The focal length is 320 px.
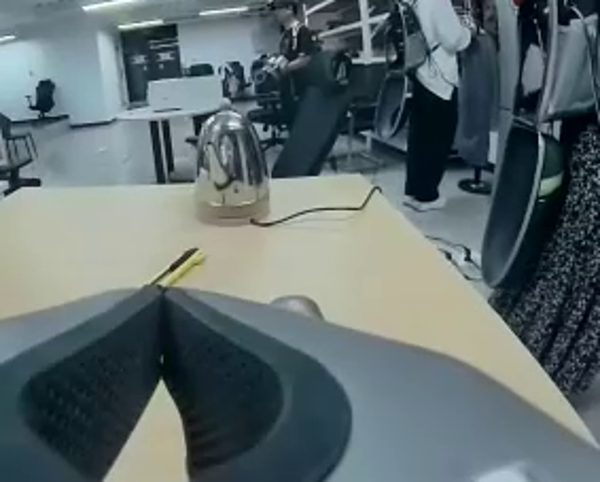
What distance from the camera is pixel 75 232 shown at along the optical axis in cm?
55.3

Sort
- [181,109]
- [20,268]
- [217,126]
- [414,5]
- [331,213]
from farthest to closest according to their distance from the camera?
1. [181,109]
2. [414,5]
3. [331,213]
4. [217,126]
5. [20,268]

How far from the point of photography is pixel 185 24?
13.054ft

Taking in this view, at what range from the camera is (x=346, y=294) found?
1.551ft

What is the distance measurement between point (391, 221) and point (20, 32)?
605.3 cm

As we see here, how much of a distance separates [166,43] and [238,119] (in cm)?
488.1

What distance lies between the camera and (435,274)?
50.9 centimetres

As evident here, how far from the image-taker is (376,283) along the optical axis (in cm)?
49.4

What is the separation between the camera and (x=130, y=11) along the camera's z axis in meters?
3.567

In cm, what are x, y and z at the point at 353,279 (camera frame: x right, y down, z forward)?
(7.6, 5.5, 50.3)

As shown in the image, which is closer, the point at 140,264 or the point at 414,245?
the point at 140,264

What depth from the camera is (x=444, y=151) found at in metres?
2.357

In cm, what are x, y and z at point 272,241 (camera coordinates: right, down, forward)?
(-4.7, 0.1, 59.0)

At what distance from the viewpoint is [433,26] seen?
1818 millimetres

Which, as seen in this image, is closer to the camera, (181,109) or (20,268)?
(20,268)

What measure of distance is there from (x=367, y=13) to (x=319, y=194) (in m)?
3.314

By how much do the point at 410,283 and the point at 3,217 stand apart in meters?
0.849
